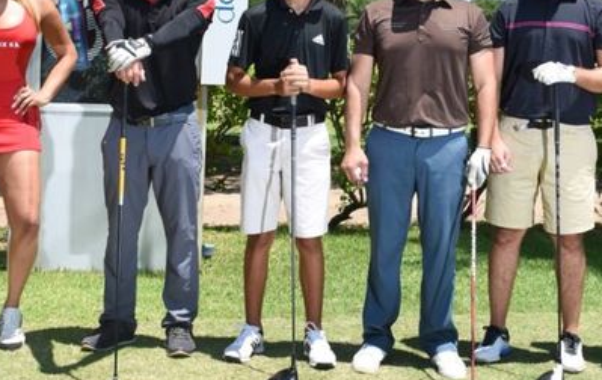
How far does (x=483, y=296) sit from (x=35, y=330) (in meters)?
3.25

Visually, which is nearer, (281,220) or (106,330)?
(106,330)

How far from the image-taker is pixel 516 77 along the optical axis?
17.2 ft

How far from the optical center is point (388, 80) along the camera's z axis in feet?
16.6

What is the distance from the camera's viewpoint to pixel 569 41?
511 centimetres

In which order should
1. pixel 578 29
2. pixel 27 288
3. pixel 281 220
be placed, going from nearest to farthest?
1. pixel 578 29
2. pixel 27 288
3. pixel 281 220

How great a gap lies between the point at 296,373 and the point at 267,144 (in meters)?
1.19

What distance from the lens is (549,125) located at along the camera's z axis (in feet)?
17.3

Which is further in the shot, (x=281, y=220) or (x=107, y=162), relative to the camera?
(x=281, y=220)

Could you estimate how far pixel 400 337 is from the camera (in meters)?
5.97

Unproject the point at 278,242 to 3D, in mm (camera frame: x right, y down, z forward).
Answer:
(-212, 489, 9416)

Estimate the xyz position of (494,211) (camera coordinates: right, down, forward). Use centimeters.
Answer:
(106, 12, 543)

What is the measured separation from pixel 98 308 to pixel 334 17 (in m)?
2.73

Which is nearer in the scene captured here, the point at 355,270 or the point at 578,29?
the point at 578,29

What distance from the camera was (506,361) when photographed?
5.44m

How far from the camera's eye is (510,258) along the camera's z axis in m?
5.48

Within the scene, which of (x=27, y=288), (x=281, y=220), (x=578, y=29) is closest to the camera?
(x=578, y=29)

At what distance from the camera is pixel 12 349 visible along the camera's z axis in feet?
17.8

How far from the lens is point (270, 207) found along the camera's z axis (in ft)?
17.3

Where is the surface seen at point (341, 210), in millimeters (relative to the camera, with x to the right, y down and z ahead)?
(431, 214, 10507)

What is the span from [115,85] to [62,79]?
40 centimetres

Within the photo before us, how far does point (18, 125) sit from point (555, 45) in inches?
113

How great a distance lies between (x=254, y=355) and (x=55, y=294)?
220cm
